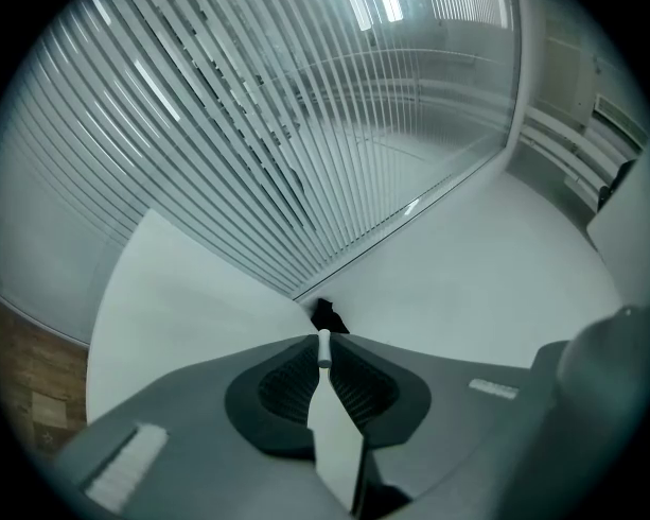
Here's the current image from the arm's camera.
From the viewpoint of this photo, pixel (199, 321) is 17.7 cm away.
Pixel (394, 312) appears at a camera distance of 72.0 cm.
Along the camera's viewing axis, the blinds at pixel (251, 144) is 21.7 cm out.
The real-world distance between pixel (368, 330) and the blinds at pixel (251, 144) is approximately 80.9 cm.
